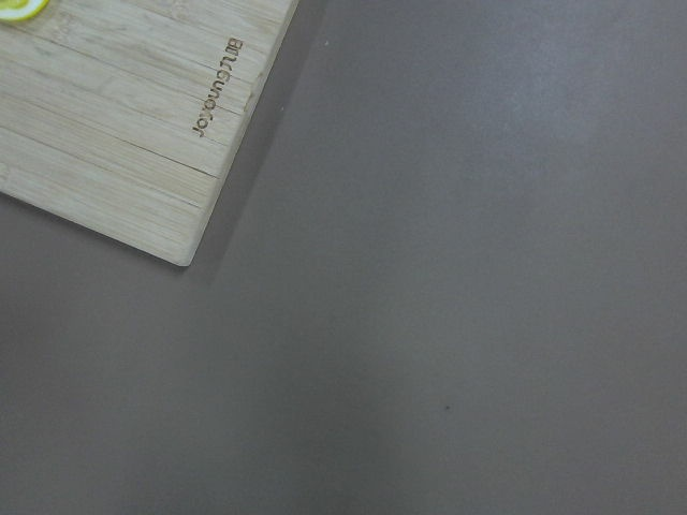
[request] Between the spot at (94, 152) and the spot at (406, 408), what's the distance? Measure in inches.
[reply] 10.8
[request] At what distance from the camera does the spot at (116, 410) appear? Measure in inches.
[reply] 13.6
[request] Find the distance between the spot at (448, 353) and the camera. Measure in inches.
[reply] 13.2
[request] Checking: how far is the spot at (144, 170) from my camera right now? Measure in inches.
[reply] 13.2
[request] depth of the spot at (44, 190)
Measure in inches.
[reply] 13.4
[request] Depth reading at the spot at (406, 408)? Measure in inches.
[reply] 13.2
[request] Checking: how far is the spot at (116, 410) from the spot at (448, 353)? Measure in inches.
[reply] 9.2
